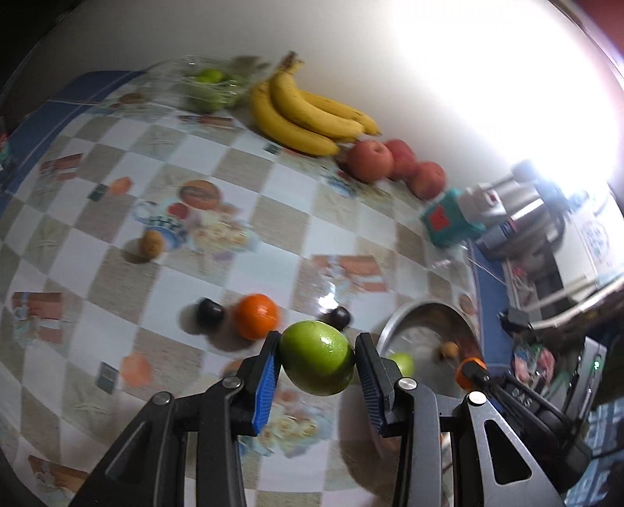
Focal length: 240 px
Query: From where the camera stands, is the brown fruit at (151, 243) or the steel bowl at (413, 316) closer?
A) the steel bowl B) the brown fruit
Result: B
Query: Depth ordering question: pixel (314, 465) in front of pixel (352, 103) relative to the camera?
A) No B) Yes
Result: B
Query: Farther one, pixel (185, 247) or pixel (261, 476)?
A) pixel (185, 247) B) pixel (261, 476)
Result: A
